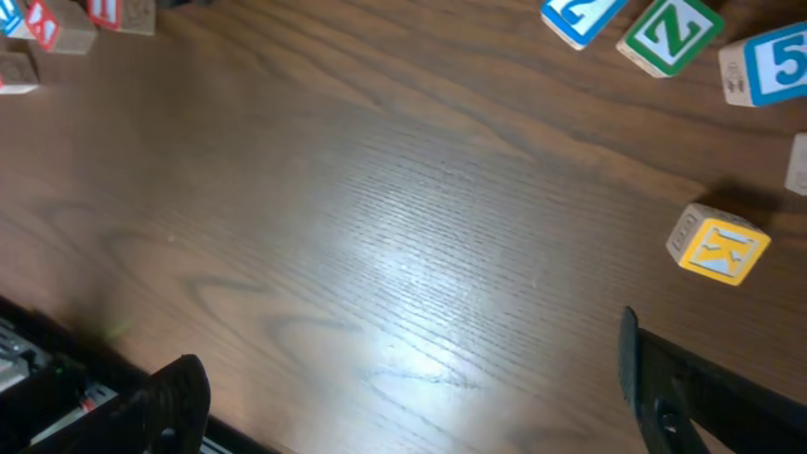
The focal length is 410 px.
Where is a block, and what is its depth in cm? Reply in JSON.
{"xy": [763, 61], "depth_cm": 18.1}
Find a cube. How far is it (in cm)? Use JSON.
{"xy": [715, 244], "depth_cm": 20.9}
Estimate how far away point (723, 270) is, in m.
0.212
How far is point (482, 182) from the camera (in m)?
0.272
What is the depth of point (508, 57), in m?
0.243
